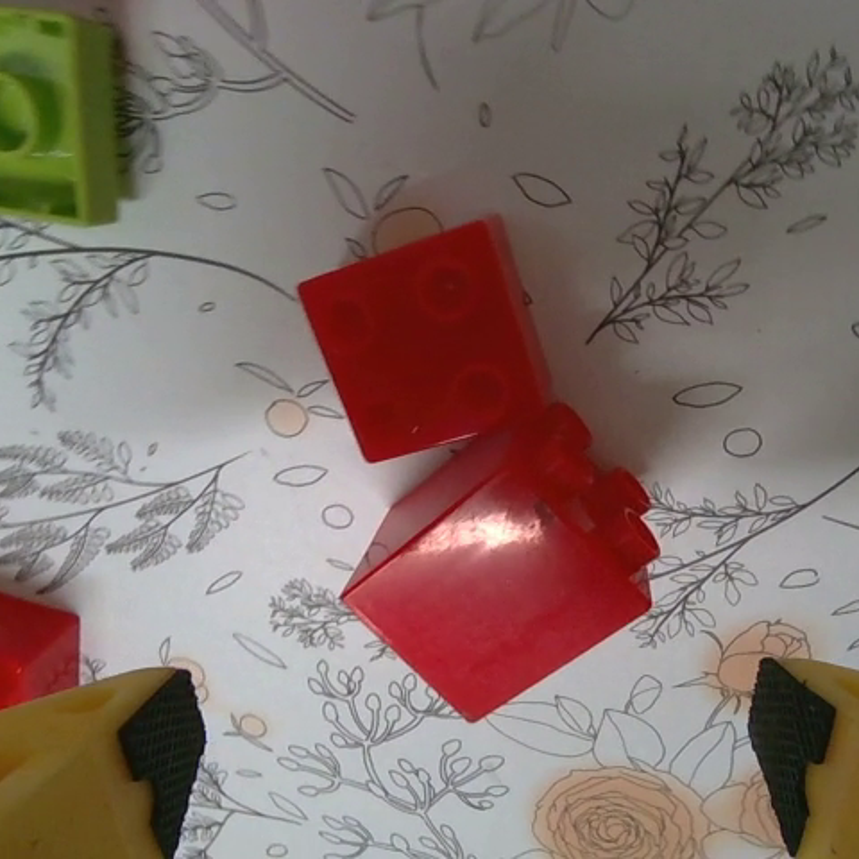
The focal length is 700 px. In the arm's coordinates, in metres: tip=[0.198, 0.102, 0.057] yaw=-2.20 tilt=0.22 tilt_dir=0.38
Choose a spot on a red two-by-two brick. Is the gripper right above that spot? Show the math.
Red two-by-two brick: pixel (503, 568)
Spot straight below the gripper: (492, 626)
Error right in the picture ≈ 0.002 m
Error up in the picture ≈ 0.010 m
Picture right, in the arm's axes = (cos(yaw), sin(yaw)) = (cos(-2.20), sin(-2.20)) = (-0.589, -0.808)
Picture up, in the arm's axes = (-sin(yaw), cos(yaw)) = (0.808, -0.589)
Move = error right · picture right + error up · picture up = 0.002 · (-0.589, -0.808) + 0.010 · (0.808, -0.589) = (0.007, -0.008) m
Target = tip + move = (0.198, 0.102) + (0.007, -0.008) = (0.205, 0.094) m
Length of the move = √(0.007² + (-0.008)²) = 0.011 m
Lined up (within 0.02 m)? 0.011 < 0.02, so yes
